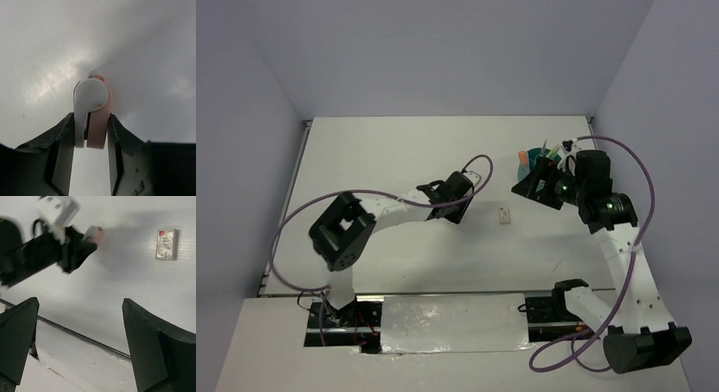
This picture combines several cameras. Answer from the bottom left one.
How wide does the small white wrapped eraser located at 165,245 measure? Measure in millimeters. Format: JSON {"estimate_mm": 37}
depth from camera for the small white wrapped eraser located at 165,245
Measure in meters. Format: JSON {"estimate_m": 0.323}
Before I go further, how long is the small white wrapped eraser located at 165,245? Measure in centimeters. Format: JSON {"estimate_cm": 5.5}
